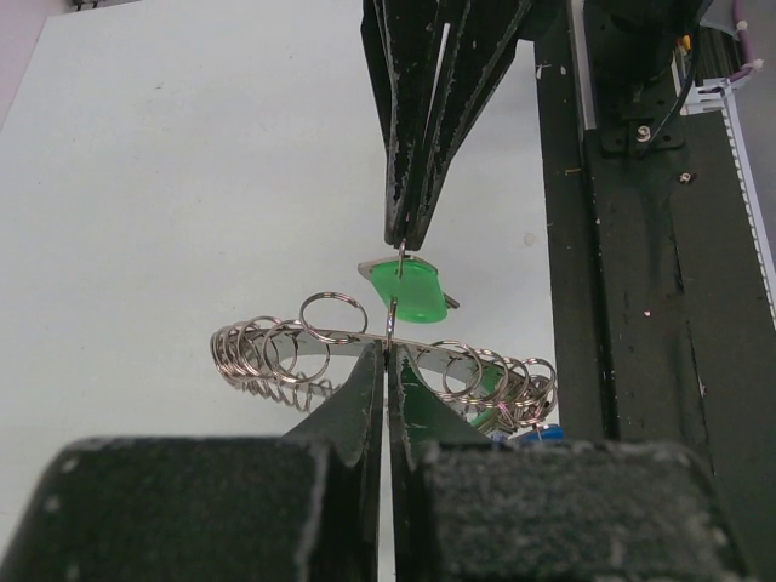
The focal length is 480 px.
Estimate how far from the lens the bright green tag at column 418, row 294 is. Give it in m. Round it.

0.16 metres, roughly.

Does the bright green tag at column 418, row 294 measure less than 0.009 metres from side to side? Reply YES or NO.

NO.

